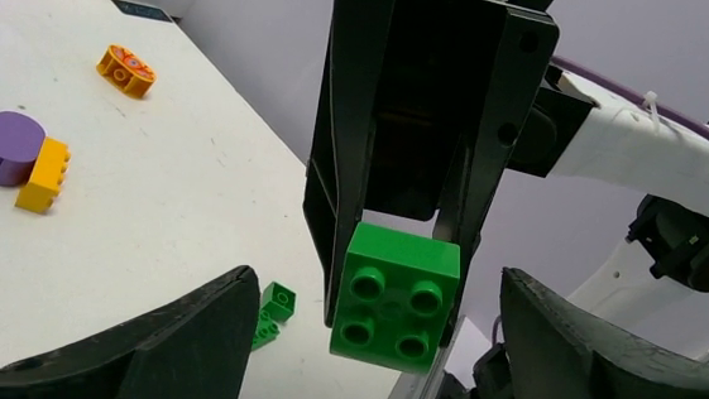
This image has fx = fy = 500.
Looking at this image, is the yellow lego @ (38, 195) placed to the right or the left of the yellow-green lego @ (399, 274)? left
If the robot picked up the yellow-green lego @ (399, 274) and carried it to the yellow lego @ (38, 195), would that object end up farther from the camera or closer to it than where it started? farther
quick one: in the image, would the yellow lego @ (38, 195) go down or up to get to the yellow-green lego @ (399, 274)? down
